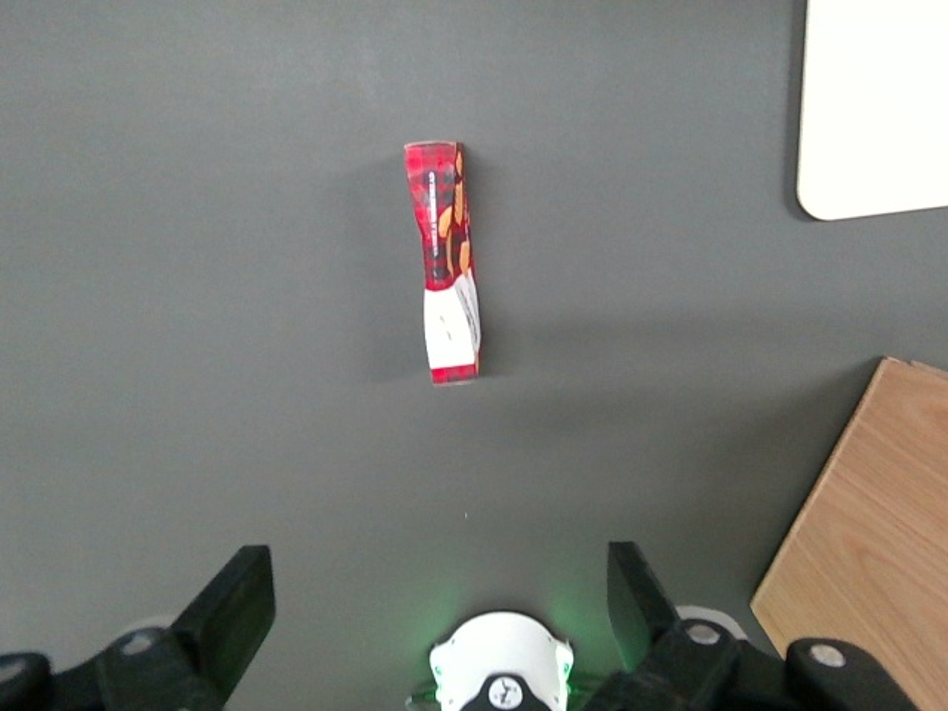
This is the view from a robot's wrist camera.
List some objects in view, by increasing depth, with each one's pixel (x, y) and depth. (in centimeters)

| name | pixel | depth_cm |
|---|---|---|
| red snack packet | [434, 171] | 48.6 |
| white board | [874, 126] | 54.8 |
| wooden board | [864, 562] | 57.9 |

